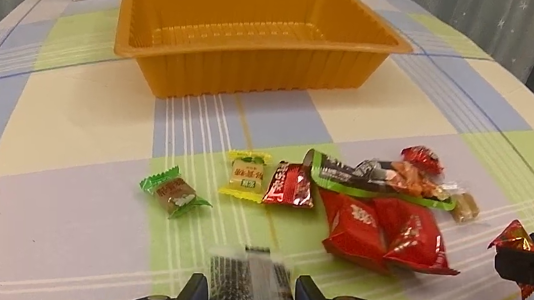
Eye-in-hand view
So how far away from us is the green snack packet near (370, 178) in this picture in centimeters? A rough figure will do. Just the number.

23

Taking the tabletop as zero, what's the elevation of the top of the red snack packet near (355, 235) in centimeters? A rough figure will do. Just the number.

3

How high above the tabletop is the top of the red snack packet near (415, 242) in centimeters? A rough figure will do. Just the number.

3

